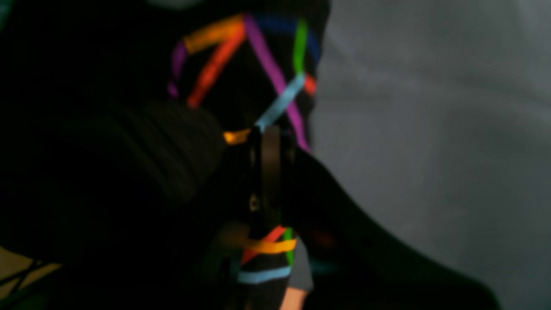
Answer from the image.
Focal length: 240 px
Give an estimate of the distance between point x=487, y=113 and point x=475, y=184. [meters] Answer: 0.051 m
What's the distance from my viewpoint to point x=482, y=91, in meters? Answer: I'd say 0.167 m.
Give the depth of point x=420, y=111 relative to the camera. [meters] Answer: That's 0.167 m.
depth of point x=449, y=206
[meters] Answer: Its depth is about 0.166 m.
quick q: point x=448, y=57 under 0.3 m from the cam? Answer: yes
What is the distance between the camera and point x=475, y=184, in meters? Answer: Depth: 0.166 m.
What's the length of the vector from point x=420, y=111 to point x=448, y=57, in meters? Answer: My estimate is 0.044 m.
Let me check the distance from point x=418, y=218 to point x=482, y=91. [meters] Answer: approx 0.102 m
